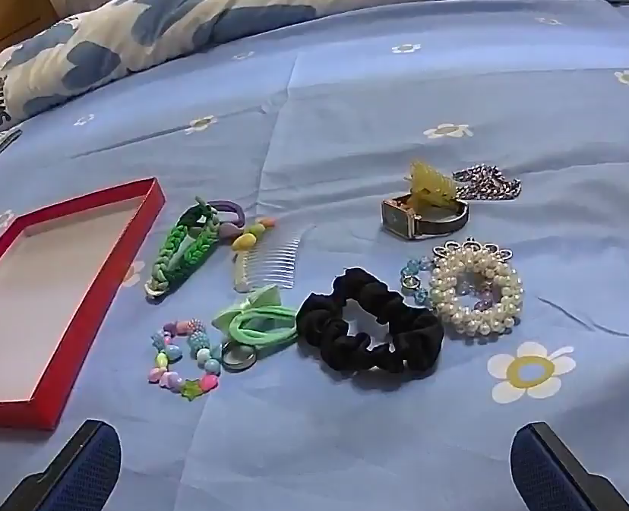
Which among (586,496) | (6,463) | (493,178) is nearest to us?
(586,496)

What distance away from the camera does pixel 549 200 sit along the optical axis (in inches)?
13.23

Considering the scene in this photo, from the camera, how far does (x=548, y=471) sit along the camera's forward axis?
8.4 cm

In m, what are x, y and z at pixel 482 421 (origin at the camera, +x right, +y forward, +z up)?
(0.080, 0.203, -0.078)

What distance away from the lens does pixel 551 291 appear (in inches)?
10.40

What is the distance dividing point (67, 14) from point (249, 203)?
1830 mm

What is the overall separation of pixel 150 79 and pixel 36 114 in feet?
1.123

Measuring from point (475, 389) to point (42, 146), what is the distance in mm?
850

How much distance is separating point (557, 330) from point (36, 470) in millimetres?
324

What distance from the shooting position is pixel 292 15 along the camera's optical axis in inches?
35.18

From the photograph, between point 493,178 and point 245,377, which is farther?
point 493,178

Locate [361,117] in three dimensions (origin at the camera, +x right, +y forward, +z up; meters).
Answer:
(0.054, 0.517, 0.158)

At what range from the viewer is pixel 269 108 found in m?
0.592

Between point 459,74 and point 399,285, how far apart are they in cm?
39.7

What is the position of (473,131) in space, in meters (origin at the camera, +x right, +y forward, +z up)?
(0.161, 0.446, 0.128)

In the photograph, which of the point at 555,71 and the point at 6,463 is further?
the point at 555,71

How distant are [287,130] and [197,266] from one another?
0.225 metres

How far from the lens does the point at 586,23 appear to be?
0.706 metres

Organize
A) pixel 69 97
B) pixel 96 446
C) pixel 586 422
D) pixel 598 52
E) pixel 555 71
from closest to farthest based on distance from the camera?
pixel 96 446
pixel 586 422
pixel 555 71
pixel 598 52
pixel 69 97

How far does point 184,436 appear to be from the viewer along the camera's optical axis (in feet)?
0.772

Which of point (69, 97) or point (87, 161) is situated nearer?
point (87, 161)

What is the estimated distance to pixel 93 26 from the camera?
0.953 m

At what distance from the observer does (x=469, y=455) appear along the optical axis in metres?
0.190
